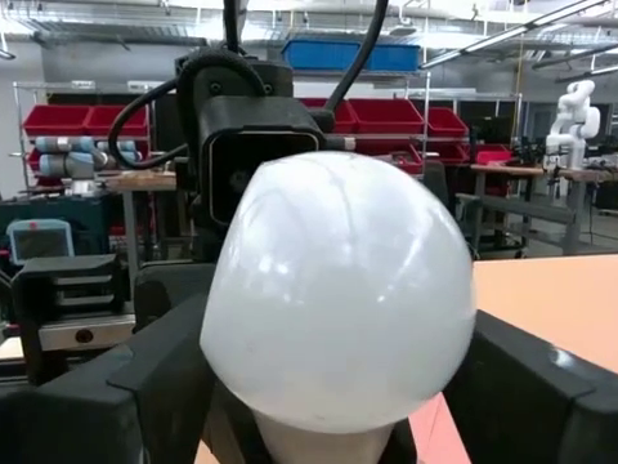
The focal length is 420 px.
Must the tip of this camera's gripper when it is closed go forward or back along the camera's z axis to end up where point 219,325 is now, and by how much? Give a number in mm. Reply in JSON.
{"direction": "back", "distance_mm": 30}

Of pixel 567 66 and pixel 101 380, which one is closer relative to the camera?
pixel 101 380

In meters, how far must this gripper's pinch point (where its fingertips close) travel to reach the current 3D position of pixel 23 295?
0.120

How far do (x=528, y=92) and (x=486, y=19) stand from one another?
969mm

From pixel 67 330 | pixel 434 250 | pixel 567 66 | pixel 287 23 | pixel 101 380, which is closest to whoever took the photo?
pixel 101 380

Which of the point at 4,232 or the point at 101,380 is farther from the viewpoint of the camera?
the point at 4,232

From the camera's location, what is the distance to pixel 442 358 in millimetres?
78

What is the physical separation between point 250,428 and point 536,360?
69 mm

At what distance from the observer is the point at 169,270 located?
156 mm

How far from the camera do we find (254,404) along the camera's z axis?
0.080 meters

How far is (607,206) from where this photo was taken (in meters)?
3.383

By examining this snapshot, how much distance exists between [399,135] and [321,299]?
3.436 m

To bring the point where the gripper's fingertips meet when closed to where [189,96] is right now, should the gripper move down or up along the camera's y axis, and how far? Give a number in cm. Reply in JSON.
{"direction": "up", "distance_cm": 8.3}

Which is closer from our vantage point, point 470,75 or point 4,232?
point 4,232

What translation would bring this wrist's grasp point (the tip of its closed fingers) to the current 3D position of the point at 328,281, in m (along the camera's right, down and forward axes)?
(-0.001, -0.010, -0.036)

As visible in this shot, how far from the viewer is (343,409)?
0.075 meters

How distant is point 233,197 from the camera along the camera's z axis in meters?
0.170

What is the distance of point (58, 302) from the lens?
15.7 cm

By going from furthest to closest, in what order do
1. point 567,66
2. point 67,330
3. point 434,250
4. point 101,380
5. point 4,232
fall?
1. point 567,66
2. point 4,232
3. point 67,330
4. point 434,250
5. point 101,380

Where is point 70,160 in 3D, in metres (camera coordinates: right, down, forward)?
(-1.365, -0.407, 2.297)

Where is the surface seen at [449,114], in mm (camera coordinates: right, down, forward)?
(1205, -1012, 3644)

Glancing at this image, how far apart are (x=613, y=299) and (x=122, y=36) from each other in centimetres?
513.8

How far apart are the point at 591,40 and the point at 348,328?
6083mm

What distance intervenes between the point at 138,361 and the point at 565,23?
589.4 cm

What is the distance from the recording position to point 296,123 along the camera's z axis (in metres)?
0.167

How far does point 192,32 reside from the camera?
14.909 ft

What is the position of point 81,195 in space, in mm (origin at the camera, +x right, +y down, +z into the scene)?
(-1283, -206, 2274)
